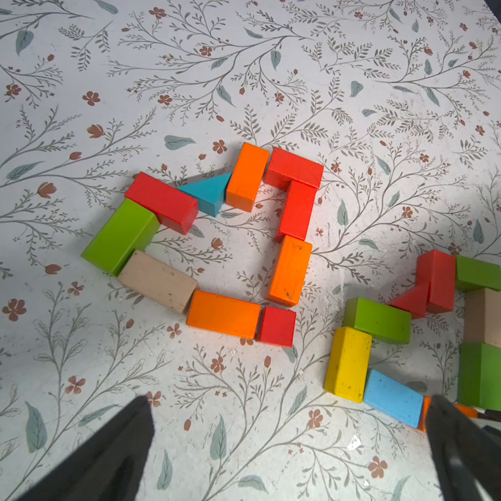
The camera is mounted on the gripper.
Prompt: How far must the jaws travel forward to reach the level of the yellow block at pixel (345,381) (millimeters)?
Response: Around 114 mm.

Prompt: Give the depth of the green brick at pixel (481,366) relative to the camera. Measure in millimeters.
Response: Around 292 mm.

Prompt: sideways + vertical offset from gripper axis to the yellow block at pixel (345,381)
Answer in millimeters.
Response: Right: 52 mm and down: 126 mm.

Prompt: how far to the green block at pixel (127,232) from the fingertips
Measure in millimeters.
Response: Around 215 mm.

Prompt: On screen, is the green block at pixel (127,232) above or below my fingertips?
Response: Above.

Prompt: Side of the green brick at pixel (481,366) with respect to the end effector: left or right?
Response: Right.

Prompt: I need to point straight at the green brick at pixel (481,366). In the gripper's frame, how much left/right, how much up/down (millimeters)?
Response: Right: 201 mm and down: 145 mm.

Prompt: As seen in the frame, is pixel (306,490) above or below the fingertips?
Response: Below.

